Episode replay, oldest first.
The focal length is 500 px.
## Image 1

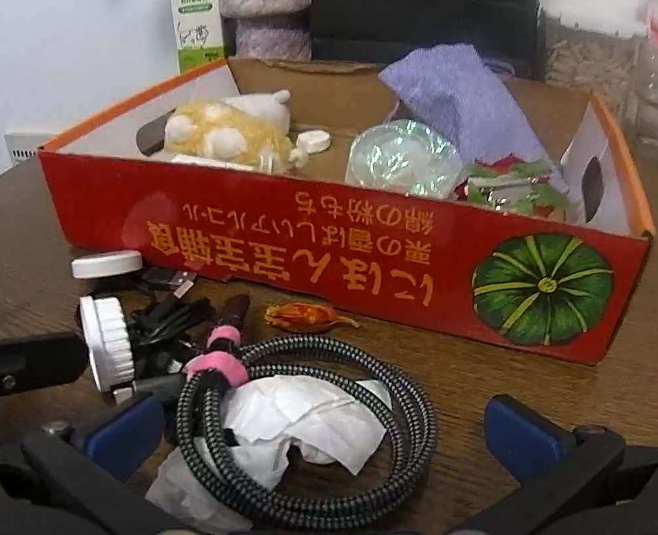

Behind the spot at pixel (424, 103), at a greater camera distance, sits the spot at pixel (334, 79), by 8.1 cm.
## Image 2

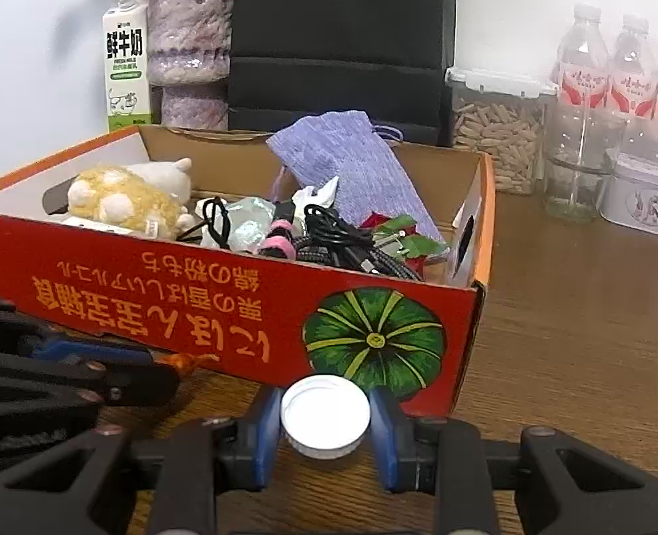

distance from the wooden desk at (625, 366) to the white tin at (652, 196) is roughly 27.4 cm
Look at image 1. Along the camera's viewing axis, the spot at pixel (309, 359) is 21.6 cm out.
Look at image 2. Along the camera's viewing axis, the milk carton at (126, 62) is 62.2 cm out.
